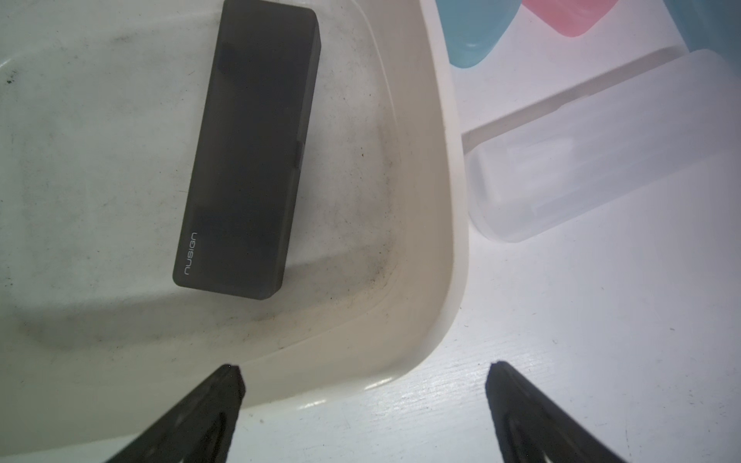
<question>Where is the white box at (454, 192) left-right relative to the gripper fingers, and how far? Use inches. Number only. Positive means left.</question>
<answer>-1.7</answer>
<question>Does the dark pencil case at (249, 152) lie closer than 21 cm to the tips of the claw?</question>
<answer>Yes.</answer>
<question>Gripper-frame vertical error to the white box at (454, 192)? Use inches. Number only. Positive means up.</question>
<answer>1.8</answer>
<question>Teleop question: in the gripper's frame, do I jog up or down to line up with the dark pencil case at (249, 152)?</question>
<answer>up</answer>
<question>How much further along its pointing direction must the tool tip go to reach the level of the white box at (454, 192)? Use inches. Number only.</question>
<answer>2.3</answer>
